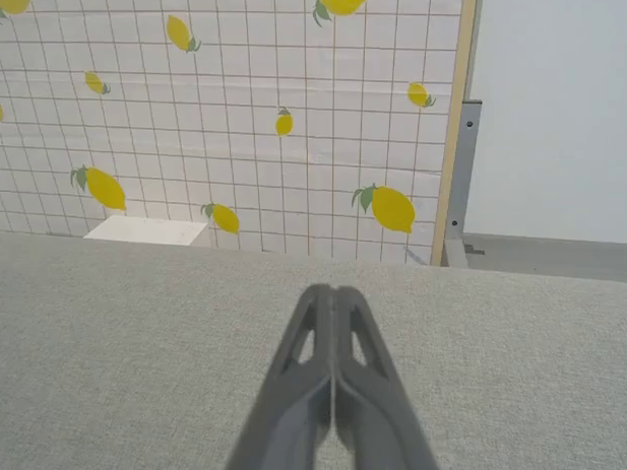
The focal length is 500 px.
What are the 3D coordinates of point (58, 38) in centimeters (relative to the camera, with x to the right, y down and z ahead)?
(-46.4, -35.9, 91.9)

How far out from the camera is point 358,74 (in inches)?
33.50

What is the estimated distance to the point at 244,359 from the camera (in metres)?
0.33

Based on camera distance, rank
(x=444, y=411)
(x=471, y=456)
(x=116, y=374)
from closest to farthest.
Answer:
(x=471, y=456) → (x=444, y=411) → (x=116, y=374)

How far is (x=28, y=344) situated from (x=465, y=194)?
32.36 inches

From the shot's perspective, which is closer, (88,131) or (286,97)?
(286,97)

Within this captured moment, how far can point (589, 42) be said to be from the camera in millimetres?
899

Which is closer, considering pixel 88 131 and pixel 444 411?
pixel 444 411

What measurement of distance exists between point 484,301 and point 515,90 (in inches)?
27.48

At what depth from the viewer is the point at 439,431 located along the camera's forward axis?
0.887 ft

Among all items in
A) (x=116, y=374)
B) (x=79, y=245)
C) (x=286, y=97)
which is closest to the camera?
(x=116, y=374)

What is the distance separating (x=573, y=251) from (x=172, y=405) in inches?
40.28

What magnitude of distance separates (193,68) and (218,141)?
0.443 ft

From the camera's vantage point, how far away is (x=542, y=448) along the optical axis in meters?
0.26

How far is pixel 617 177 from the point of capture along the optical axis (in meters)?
0.99

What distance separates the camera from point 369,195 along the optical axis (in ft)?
3.08

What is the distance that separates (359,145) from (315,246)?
218 mm

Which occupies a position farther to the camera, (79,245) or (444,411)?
(79,245)

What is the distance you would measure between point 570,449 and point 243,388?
0.18 meters

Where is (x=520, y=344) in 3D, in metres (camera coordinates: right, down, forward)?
(0.143, 0.076, 0.342)

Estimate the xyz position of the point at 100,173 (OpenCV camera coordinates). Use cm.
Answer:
(-43.7, -12.7, 103.5)

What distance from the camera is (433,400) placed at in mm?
292

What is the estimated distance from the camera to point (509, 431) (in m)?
0.27
